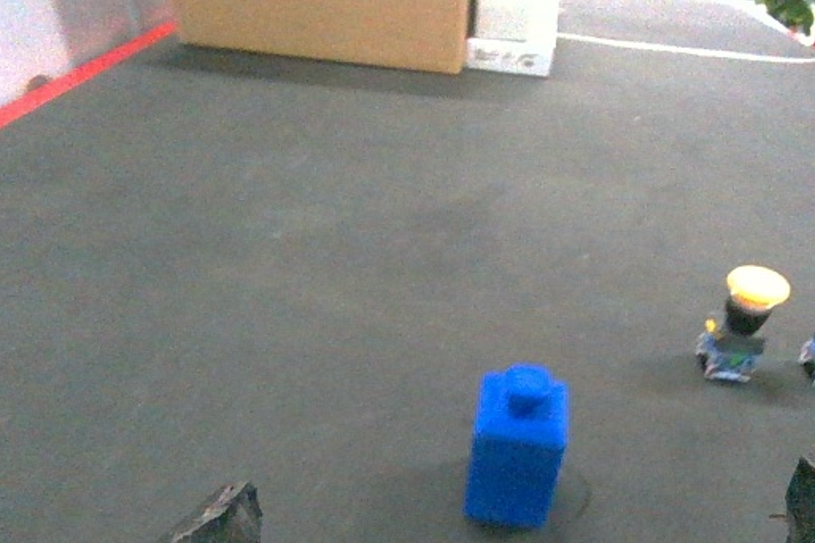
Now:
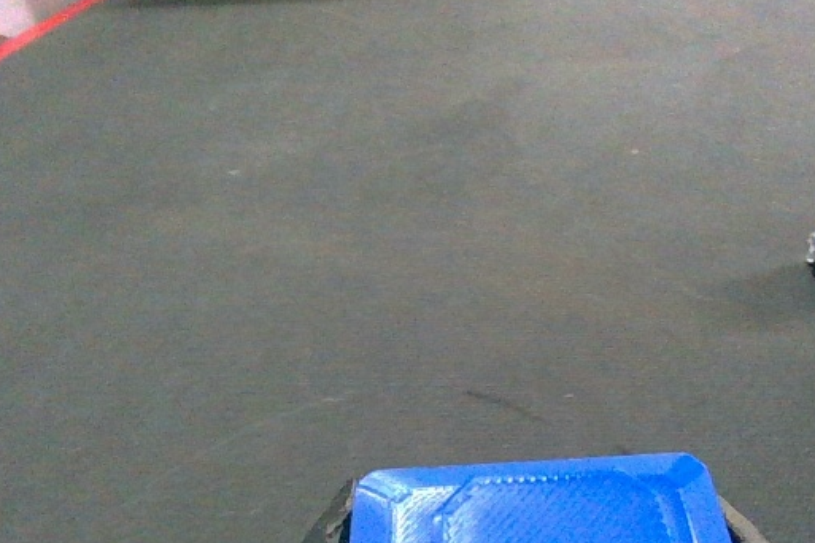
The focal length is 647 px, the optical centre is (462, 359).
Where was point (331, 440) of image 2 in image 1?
[369, 443]
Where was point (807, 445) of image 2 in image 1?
[683, 472]
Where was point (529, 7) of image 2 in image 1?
[507, 120]
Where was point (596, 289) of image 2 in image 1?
[553, 357]
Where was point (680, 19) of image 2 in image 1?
[625, 150]
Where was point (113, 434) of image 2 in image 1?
[208, 426]
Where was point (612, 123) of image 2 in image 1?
[569, 231]
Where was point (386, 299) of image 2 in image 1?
[403, 348]
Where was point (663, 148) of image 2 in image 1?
[605, 256]
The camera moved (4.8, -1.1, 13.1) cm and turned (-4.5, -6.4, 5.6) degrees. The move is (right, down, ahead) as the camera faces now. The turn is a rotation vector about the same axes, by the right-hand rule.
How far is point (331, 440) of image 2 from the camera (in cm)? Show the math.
In image 1: (369, 443)
Lens distortion: small
Without the rotation = (369, 443) rotated by (4.5, 6.4, -5.6) degrees = (448, 396)
Shift in x = 448 - 331 = 117 px
Pixels from centre = 448 - 462 = -14 px
Depth = (focal length * move right - pixels from centre * move ahead) / shift = (647 * 4.8 - (-14) * 13.1) / 117 = (3105.6 - (-183.4)) / 117 = 3289 / 117 = 28.1 cm
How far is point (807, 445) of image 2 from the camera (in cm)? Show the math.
In image 1: (683, 472)
Lens distortion: small
Without the rotation = (683, 472) rotated by (4.5, 6.4, -5.6) degrees = (773, 398)
Shift in y = 398 - 445 = -47 px
Pixels from centre = 398 - 359 = 39 px
Depth = (focal length * move down - pixels from centre * move ahead) / shift = (647 * (-1.1) - 39 * 13.1) / (-47) = (-711.7 - 510.9) / (-47) = -1222.6 / (-47) = 26.0 cm
